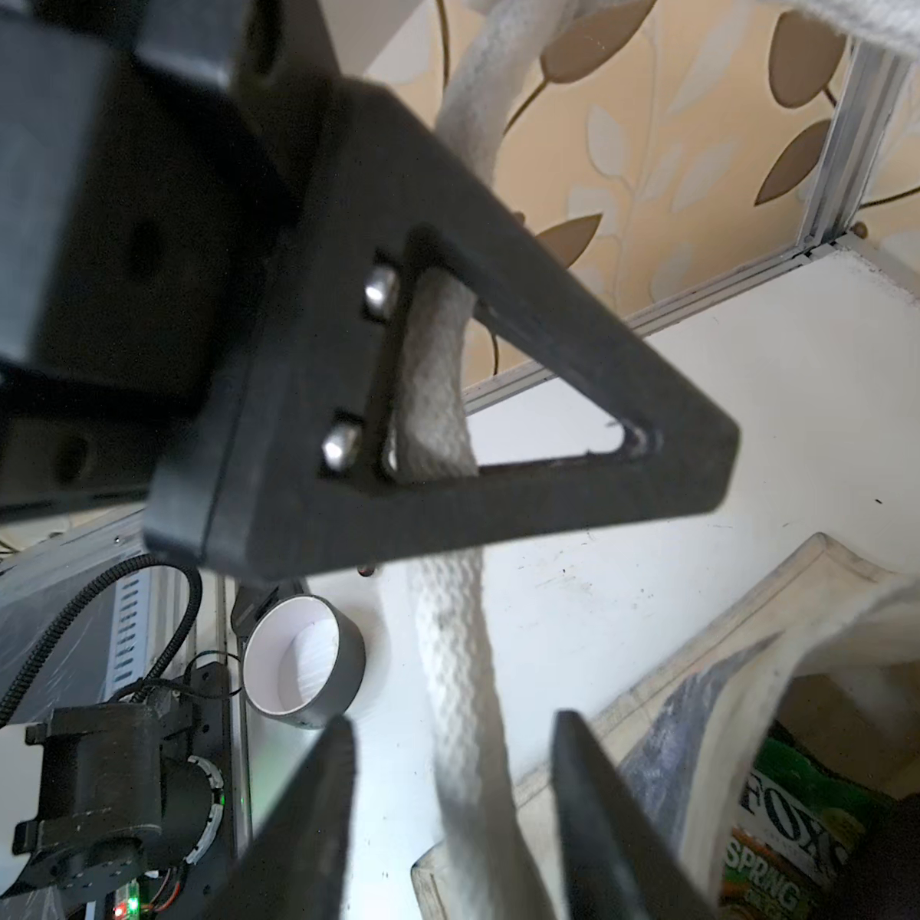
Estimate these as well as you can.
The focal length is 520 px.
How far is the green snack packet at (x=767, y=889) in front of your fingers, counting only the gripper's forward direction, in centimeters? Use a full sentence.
In the pointing direction, the distance still to close between the jaws and the green snack packet at (x=767, y=889) is 6.2 centimetres.
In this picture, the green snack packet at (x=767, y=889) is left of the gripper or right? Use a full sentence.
The green snack packet at (x=767, y=889) lies to the gripper's right.
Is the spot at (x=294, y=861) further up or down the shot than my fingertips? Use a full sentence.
In the shot, the spot at (x=294, y=861) appears further down.
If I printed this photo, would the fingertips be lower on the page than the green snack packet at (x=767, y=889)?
No.
